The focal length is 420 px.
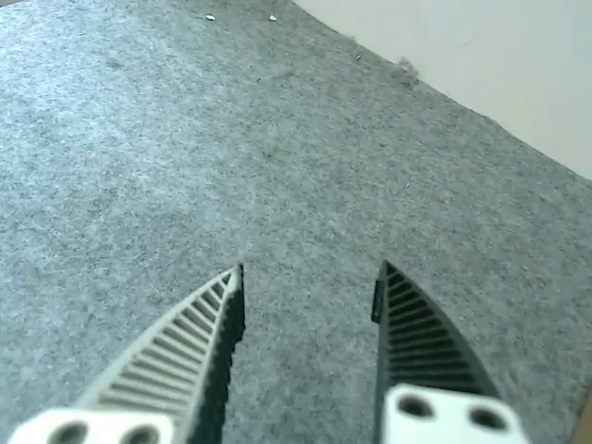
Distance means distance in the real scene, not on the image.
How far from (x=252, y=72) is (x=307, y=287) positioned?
236mm

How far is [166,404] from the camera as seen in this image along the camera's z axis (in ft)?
0.254

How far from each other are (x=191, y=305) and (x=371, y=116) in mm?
330

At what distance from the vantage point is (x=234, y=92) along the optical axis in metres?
0.374

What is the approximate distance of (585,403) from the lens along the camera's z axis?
0.250 metres

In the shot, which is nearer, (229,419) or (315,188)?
(229,419)

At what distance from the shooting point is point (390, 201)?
32.8 centimetres

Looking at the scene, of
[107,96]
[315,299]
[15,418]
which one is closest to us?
[15,418]

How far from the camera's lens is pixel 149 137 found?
0.317m

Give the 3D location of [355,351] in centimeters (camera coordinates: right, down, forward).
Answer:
(3.4, 7.4, 23.9)

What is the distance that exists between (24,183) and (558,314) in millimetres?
369

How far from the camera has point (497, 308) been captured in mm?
283

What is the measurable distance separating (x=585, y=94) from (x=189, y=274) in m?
0.374

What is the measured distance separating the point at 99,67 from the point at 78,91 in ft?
0.124

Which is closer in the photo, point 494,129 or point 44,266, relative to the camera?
point 44,266

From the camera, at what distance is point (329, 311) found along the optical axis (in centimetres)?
25.2

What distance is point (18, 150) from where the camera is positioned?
0.284 meters

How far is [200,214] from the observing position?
27.9 centimetres

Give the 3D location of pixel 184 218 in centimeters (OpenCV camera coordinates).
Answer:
(-7.3, -0.3, 27.4)

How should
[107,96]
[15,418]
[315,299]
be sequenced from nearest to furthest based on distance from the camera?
[15,418] → [315,299] → [107,96]

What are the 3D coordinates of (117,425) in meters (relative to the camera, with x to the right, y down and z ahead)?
(-0.029, 0.033, 0.068)

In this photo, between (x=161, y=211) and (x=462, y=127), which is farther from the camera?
(x=462, y=127)

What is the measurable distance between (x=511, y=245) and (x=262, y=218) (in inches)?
7.71
